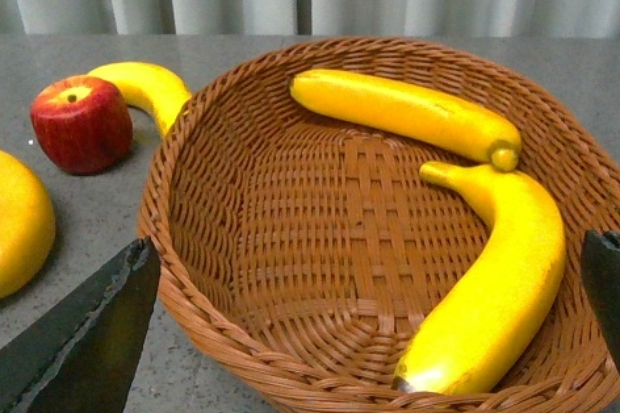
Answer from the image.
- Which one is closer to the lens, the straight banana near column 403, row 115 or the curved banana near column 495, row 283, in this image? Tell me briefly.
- That's the curved banana.
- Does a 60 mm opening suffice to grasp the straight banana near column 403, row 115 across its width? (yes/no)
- yes
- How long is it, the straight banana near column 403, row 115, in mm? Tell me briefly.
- 175 mm or so.
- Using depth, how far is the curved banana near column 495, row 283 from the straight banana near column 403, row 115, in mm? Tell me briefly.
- Looks like 172 mm.
